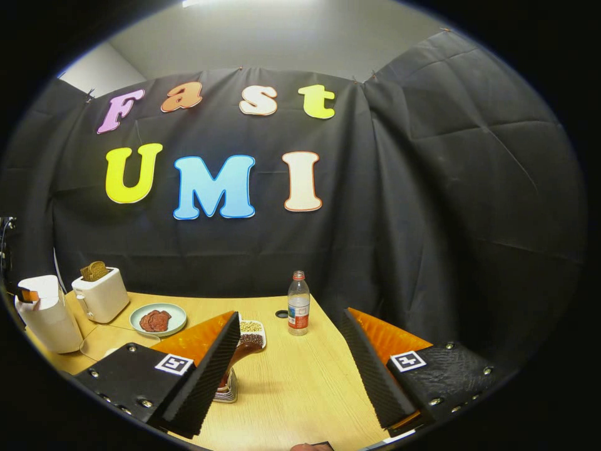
Less than 1000 mm between the lens and the surface at x=441, y=184? (Y/N)
Y.
Given the surface at x=287, y=160 and the point near x=298, y=304, return the one closer to the camera.
The point near x=298, y=304.
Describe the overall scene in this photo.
A two-fingered gripper with black and orange fingers reaches over a light wooden table holding food, containers and a few kitchen items. Behind the table hangs a wrinkled black cloth decorated with large colorful letters. The view is a wide, rounded fisheye image with dark corners.
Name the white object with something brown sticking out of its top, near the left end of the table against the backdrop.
A toaster with bread in it
